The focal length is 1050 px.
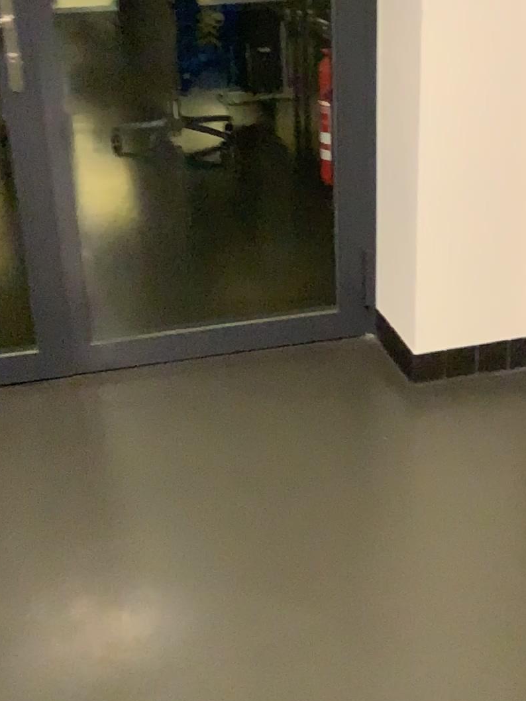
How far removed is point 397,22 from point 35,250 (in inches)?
46.8

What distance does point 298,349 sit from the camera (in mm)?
3149

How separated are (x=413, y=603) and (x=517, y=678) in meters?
0.26

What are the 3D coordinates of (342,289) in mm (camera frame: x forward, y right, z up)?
(3249, 249, 187)

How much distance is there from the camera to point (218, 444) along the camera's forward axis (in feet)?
8.82

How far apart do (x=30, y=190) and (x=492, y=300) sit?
1.32 meters

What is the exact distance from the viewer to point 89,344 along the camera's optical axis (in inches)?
121

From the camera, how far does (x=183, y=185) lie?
174 inches

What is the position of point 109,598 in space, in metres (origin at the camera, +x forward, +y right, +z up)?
(2.19, -0.31, -0.50)

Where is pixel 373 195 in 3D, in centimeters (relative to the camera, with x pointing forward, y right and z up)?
(305, 32, 45)

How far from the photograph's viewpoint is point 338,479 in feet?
8.29

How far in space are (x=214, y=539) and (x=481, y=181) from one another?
3.90ft

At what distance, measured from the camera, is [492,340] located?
301 centimetres

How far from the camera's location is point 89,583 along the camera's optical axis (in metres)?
2.23

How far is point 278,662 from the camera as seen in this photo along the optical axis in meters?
2.00

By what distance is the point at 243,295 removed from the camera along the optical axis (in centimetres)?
346
